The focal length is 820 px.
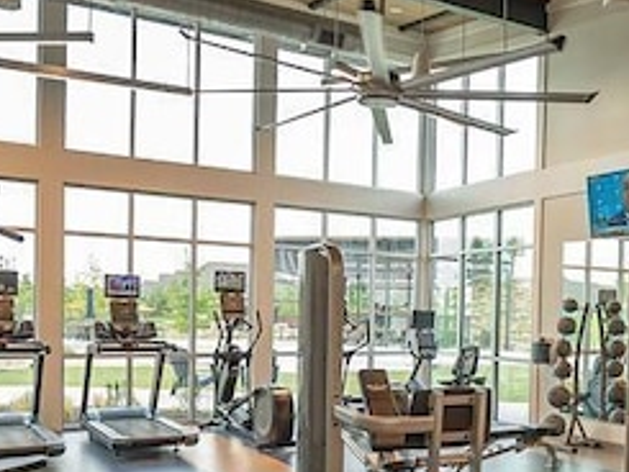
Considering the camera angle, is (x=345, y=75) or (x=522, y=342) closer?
(x=345, y=75)

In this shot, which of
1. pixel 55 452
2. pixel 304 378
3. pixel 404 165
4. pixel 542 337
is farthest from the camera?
pixel 404 165

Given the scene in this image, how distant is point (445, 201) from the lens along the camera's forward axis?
40.3ft

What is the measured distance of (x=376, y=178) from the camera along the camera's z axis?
41.0 ft

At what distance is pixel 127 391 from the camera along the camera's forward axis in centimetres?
1075

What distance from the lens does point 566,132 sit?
9938mm

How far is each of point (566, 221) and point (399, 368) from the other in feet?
13.8

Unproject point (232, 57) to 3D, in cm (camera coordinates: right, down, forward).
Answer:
(-107, -238, 1167)

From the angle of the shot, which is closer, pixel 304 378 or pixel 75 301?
pixel 304 378

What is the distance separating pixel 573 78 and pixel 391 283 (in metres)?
4.26

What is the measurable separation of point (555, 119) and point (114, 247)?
5.76 m

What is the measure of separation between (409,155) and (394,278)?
1929mm

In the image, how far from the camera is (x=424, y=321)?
31.1 ft

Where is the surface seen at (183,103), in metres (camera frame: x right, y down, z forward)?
(-1.67, -1.69, 11.25)

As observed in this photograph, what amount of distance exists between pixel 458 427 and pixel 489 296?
20.8 feet

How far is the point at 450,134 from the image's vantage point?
1250 cm

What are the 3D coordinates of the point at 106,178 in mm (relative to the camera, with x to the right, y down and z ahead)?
(-2520, -667, 10531)

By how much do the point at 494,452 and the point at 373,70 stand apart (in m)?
3.67

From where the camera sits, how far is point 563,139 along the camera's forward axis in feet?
32.7

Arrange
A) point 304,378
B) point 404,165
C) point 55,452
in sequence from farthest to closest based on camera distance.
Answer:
point 404,165, point 55,452, point 304,378

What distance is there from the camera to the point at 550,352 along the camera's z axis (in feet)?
29.3

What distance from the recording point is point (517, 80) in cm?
1111

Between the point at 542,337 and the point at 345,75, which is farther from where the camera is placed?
the point at 542,337
